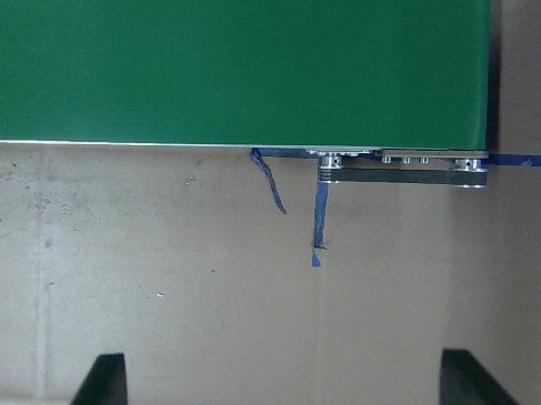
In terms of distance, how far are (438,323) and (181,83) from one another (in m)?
0.307

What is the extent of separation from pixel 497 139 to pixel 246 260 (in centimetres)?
24.5

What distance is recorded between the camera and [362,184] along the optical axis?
0.463 m

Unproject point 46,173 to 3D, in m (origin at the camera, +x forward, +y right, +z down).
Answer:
(0.454, -0.202, -0.026)

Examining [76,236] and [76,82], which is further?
[76,236]

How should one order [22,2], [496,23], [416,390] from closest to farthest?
[22,2] → [496,23] → [416,390]

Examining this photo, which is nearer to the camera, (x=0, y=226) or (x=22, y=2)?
(x=22, y=2)

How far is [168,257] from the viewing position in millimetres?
465

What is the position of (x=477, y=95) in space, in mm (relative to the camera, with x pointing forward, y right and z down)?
(387, 152, -79)

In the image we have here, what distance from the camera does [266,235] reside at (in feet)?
1.526

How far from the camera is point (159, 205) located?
0.460 m

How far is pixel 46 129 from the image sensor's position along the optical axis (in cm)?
37.8

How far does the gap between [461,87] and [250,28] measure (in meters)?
0.162

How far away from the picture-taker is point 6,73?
37.6 centimetres

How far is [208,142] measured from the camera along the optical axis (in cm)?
38.2

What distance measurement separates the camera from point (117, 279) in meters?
0.465

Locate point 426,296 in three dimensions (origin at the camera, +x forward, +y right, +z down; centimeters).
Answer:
(47.4, 13.8, 8.4)

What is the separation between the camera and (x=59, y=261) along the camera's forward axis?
0.462 meters

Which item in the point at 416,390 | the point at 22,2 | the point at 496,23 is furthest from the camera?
the point at 416,390

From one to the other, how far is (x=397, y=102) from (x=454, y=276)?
0.587 ft

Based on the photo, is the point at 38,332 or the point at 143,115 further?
the point at 38,332

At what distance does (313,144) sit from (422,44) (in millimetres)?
109

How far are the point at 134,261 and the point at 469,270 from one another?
29.9cm
